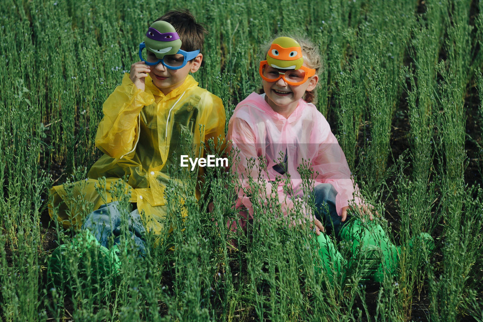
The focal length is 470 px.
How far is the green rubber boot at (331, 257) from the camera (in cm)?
242.8
